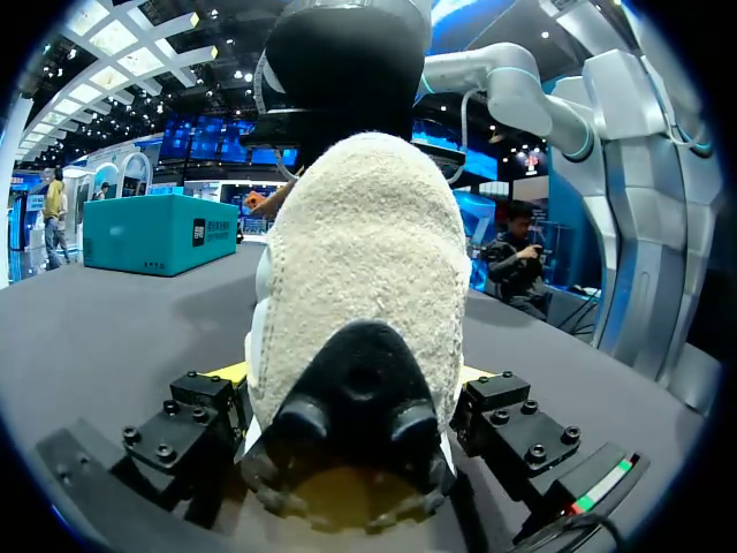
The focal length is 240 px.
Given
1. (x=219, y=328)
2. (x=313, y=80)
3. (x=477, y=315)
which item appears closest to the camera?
(x=313, y=80)

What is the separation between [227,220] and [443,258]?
63.4cm

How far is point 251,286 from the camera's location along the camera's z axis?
13.59 inches

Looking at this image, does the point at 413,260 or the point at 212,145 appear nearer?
the point at 413,260

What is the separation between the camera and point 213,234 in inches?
18.94

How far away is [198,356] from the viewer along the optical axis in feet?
0.473

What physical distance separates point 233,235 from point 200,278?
311 millimetres

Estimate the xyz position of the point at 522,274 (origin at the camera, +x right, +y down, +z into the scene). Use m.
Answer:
(1.074, -0.010, 1.375)

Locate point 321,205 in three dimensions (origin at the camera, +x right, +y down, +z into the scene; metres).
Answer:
(-0.010, -0.018, 0.061)

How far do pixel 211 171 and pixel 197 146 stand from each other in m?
0.856

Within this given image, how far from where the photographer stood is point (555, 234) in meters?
1.657

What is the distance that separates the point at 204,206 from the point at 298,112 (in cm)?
42.4

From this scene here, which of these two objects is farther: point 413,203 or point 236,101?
point 236,101

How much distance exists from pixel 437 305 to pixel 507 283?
1.681 metres

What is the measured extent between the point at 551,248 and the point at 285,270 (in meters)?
2.389

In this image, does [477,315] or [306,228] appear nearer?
[306,228]

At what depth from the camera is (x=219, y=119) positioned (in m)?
4.322

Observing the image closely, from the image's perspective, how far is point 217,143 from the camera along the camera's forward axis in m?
4.474

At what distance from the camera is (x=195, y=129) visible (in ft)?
13.794

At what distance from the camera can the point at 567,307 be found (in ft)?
2.618

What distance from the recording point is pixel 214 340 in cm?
17.2

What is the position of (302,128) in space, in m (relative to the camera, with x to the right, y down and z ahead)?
(-0.032, -0.081, 0.113)

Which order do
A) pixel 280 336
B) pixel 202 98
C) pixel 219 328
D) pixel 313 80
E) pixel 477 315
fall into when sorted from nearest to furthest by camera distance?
pixel 280 336
pixel 313 80
pixel 219 328
pixel 477 315
pixel 202 98
